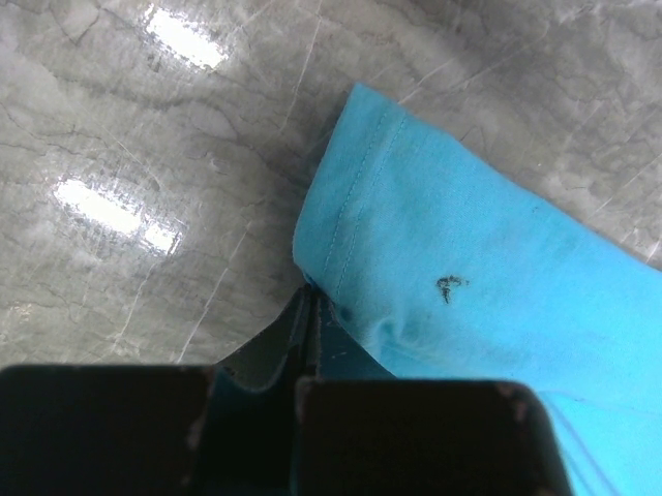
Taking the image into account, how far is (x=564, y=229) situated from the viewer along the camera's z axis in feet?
0.528

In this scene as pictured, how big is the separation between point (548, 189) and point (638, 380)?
0.118 metres

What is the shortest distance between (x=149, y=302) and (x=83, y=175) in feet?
0.155

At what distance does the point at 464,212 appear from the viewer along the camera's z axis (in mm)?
149

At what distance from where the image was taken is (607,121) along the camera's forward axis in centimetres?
15.5

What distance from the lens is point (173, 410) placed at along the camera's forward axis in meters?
0.032

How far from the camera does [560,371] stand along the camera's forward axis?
0.185 metres

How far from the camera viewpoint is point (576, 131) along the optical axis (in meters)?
0.153

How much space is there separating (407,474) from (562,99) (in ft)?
0.526

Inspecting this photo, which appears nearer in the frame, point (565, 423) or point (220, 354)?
point (220, 354)

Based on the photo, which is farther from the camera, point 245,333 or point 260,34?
point 245,333

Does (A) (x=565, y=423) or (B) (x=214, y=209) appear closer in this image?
(B) (x=214, y=209)

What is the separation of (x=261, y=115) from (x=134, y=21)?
43mm

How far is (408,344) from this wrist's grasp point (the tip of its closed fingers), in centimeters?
4.5

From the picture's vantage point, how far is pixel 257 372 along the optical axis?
7.5 centimetres

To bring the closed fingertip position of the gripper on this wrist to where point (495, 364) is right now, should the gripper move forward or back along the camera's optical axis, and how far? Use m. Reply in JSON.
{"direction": "forward", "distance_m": 0.027}

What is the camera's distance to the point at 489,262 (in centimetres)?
15.8

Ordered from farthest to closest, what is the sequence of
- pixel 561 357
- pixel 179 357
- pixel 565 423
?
pixel 565 423, pixel 561 357, pixel 179 357

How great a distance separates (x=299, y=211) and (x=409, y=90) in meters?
0.055

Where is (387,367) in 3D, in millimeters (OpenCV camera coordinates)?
(24, 48, 168)

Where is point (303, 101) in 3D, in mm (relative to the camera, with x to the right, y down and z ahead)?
(-8, -48, 130)

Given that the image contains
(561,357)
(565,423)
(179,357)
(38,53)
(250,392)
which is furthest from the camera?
(565,423)

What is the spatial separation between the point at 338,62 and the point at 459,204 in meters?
0.065

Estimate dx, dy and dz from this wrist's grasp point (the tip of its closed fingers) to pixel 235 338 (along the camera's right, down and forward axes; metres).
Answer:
(-0.030, 0.016, 0.004)

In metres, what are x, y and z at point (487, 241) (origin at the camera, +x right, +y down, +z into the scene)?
(0.061, -0.004, 0.155)

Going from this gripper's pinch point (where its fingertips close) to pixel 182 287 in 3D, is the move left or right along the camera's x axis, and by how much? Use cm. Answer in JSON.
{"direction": "left", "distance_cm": 4.6}

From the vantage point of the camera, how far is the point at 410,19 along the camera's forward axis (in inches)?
5.04
